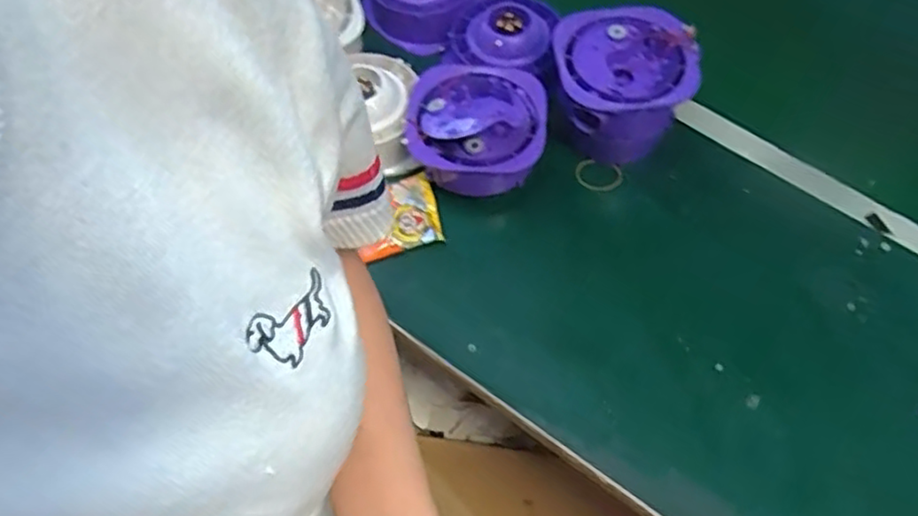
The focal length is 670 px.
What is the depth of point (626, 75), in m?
0.669
